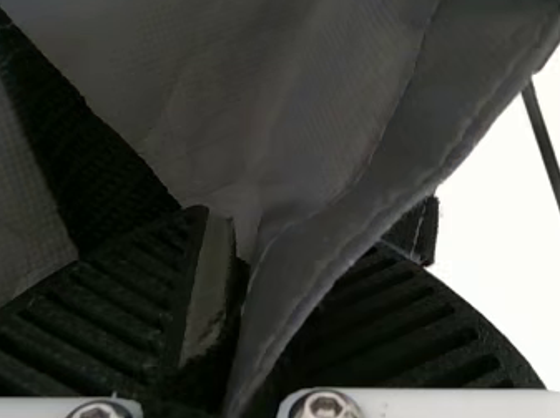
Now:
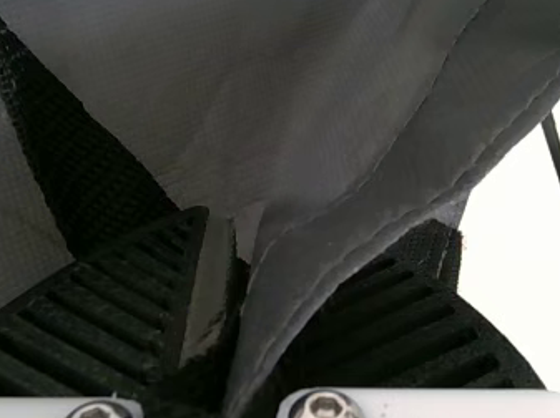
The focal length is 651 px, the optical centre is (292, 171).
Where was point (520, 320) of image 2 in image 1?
[502, 296]
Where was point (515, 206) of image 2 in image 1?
[496, 181]
